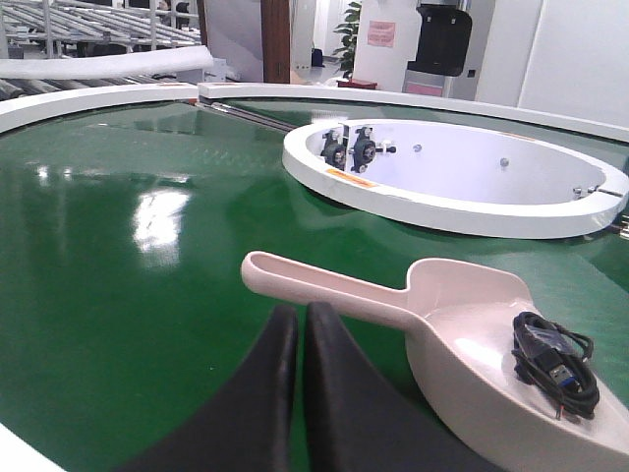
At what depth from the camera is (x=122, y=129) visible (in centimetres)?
98.3

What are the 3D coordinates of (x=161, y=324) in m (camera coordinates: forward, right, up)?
(0.395, -0.114, -0.090)

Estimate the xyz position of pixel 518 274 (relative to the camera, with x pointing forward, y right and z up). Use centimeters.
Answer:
(54.0, 24.0, -6.8)

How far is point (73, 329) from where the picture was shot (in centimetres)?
37.8

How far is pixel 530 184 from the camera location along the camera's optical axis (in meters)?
1.05

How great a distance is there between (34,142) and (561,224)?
0.83 metres

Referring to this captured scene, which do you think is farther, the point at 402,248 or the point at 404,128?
the point at 404,128

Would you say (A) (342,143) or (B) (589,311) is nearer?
(B) (589,311)

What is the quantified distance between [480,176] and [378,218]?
1.890ft

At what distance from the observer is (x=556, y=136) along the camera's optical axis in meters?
1.40

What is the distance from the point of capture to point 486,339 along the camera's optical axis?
0.42m

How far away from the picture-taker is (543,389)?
356 mm

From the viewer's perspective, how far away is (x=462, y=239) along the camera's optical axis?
2.018ft

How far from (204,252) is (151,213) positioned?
4.77 inches

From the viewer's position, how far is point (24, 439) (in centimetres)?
28.1

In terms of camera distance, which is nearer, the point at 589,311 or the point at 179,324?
the point at 179,324

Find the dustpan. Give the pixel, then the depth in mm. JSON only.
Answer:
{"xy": [462, 334], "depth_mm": 420}
